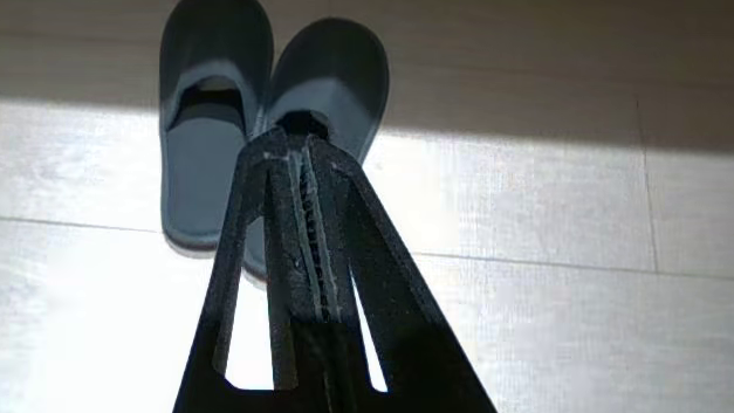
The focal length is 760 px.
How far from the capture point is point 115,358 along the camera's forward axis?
2.060ft

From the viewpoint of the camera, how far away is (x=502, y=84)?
0.769 metres

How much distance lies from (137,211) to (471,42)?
0.371 meters

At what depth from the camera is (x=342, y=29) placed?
2.390 ft

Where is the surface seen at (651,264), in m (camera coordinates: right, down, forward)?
(0.251, 0.052, 0.732)

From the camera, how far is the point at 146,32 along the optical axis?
729mm

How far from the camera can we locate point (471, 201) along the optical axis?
0.725 m

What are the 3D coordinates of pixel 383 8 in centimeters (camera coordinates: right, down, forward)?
(1.4, -20.3, 77.7)

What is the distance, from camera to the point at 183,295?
2.145 ft

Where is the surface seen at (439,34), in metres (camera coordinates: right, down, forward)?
(0.070, -0.174, 0.777)

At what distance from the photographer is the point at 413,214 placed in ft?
2.330

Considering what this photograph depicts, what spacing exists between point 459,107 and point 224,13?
24.5 centimetres

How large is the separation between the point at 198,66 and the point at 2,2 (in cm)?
24.3

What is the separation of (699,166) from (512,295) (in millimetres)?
229

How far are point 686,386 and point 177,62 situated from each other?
53.6 cm

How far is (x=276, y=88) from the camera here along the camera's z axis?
2.270 feet

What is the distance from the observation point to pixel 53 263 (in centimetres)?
64.4

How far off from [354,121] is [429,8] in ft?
0.580
